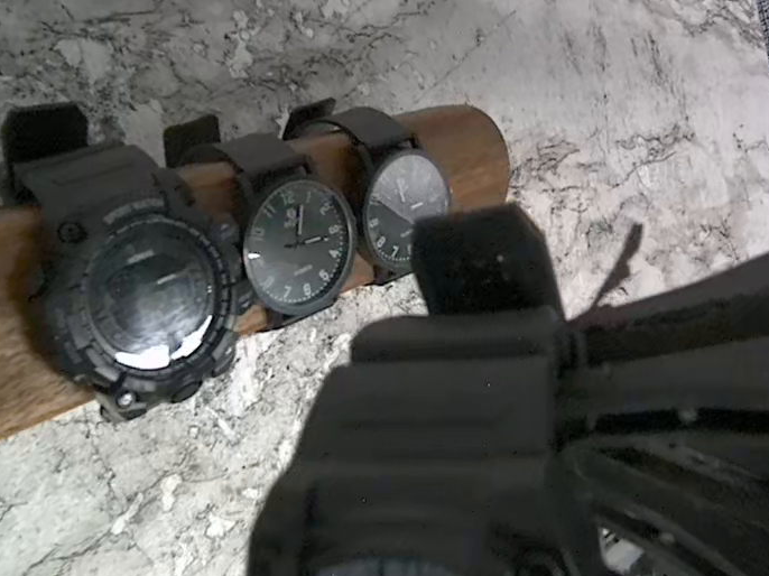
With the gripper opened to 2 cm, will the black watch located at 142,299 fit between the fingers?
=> No
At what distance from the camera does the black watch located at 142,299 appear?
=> 18.4 cm
